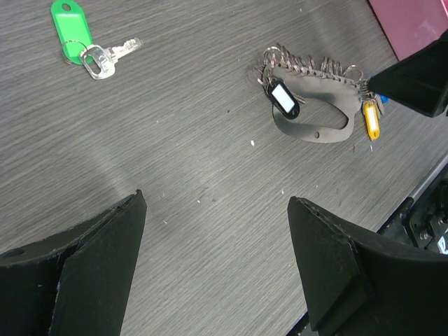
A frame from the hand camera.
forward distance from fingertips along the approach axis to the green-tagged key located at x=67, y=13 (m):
0.139
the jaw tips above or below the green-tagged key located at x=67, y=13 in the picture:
below
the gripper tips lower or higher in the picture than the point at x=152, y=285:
higher
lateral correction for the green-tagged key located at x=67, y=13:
left
